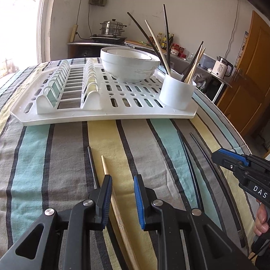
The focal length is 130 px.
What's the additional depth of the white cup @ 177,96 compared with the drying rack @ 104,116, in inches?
2.1 inches
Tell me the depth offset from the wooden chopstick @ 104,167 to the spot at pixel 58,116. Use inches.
1.0 inches
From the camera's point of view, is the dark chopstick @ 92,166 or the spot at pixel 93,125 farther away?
The spot at pixel 93,125
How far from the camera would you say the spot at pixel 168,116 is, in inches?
8.6 inches
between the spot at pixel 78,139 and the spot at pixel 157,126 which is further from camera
The spot at pixel 157,126
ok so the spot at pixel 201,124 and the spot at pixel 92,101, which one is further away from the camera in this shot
The spot at pixel 201,124
